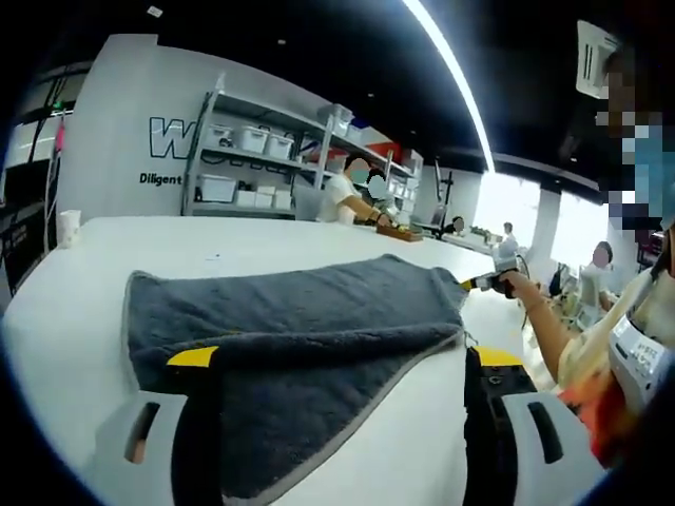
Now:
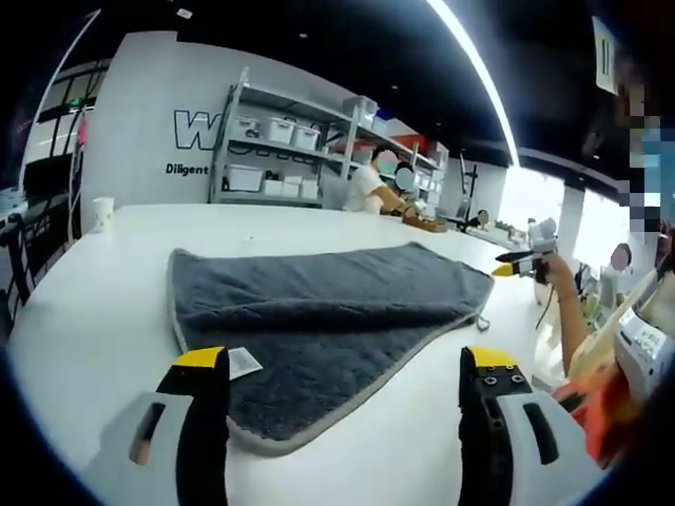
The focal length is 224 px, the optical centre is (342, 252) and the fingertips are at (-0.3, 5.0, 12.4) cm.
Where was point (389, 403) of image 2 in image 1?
[366, 444]
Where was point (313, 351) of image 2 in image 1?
[279, 394]
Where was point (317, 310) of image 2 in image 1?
[281, 346]
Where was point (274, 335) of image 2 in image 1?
[235, 375]
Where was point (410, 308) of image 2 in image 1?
[386, 335]
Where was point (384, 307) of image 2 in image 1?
[357, 337]
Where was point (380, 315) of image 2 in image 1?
[352, 347]
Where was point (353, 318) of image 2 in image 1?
[322, 352]
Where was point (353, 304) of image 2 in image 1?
[321, 336]
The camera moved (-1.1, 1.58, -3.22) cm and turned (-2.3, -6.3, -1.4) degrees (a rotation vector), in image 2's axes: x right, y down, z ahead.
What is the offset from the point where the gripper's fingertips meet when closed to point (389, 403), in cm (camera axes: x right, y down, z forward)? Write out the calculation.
Same point in image 1: (366, 444)
Lens distortion: too large to triangulate
Estimated depth: about 15.1 cm
Right of the camera: about 3.9 cm
Down from the camera: about 12.4 cm
From the fingertips = (right, down, depth) - fingertips = (3.9, 12.4, 15.1) - (-0.3, 5.0, 12.4) = (4.2, 7.4, 2.7) cm
Between the fingers? no
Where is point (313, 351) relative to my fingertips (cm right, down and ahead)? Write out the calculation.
Same point in image 1: (279, 394)
Lens distortion: too large to triangulate
Estimated depth: about 19.2 cm
Right of the camera: about -2.6 cm
Down from the camera: about 9.2 cm
From the fingertips = (right, down, depth) - fingertips = (-2.6, 9.2, 19.2) - (-0.3, 5.0, 12.4) = (-2.3, 4.2, 6.8) cm
Between the fingers? no
